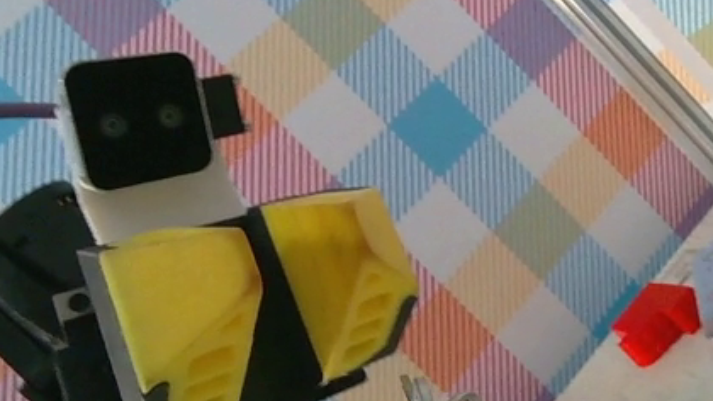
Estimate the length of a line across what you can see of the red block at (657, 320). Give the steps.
Real size ≈ 5.7 cm
Opposite edges: (639, 295), (673, 342)
Apparent size = √((673 - 639)² + (342 - 295)²) = 58 px
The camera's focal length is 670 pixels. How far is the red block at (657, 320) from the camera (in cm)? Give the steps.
Distance = focal length × real size / apparent size = 670 × 5.7 / 58 = 65.8 cm
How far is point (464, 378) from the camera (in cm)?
76.6
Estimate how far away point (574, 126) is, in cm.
83.9
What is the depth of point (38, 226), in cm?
26.5
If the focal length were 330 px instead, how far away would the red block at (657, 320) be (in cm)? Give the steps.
Distance = focal length × real size / apparent size = 330 × 5.7 / 58 = 32.4 cm
